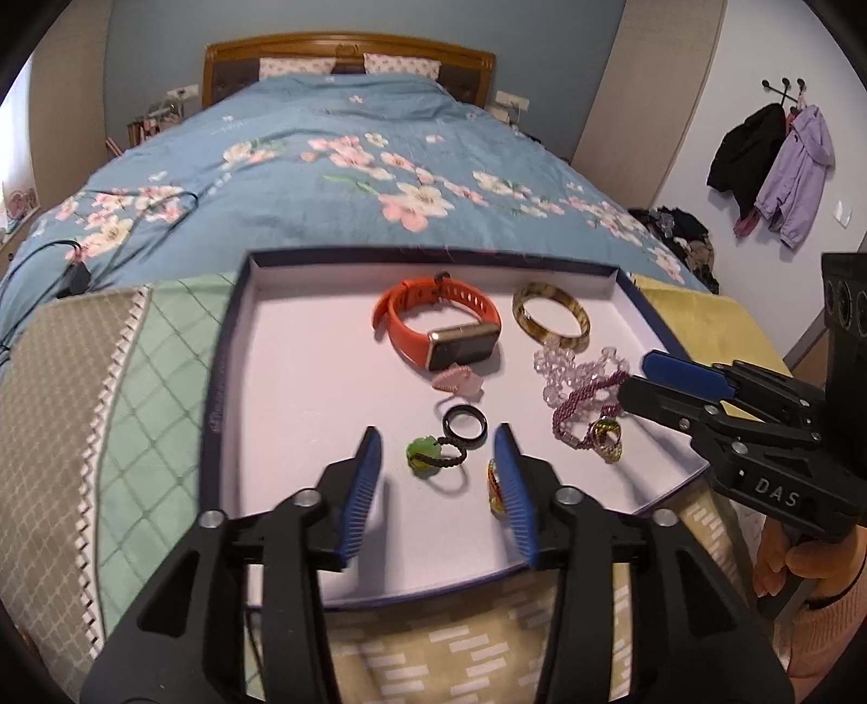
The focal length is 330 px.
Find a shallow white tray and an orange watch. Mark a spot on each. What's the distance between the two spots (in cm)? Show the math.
Shallow white tray: pixel (302, 375), depth ≈ 16.2 cm
Orange watch: pixel (471, 343), depth ≈ 17.5 cm
Offset across the image ≈ 8.9 cm
Depth offset = 17.5 - 16.2 = 1.3 cm
Straight-line distance = sqrt(offset across the image^2 + depth offset^2) = sqrt(8.9^2 + 1.3^2) = 9.0 cm
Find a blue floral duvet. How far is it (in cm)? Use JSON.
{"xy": [299, 160], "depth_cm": 45.4}
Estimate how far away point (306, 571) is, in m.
0.053
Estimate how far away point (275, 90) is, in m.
1.125
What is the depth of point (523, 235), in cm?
48.1
